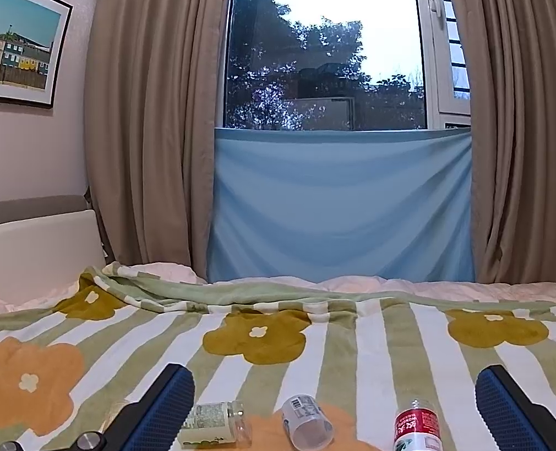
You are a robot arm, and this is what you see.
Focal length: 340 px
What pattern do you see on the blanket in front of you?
The blanket has green and white stripes with large flowers on it.
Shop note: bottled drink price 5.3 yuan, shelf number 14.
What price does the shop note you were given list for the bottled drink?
5.3 yuan
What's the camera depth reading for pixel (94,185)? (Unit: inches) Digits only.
50.5
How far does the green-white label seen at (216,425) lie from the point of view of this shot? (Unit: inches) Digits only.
15.8
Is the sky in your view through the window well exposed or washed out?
The sky is washed out to a nearly blank pale white.
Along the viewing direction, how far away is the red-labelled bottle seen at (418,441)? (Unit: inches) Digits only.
12.3
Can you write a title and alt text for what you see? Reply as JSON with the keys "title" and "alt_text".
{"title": "Items on a Bed by the Window", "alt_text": "A few small containers lie on a patterned blanket on a bed, with a curtained window behind it and a blue cloth hanging over the lower part of the window."}
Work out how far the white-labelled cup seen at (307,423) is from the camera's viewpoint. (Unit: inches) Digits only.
15.3
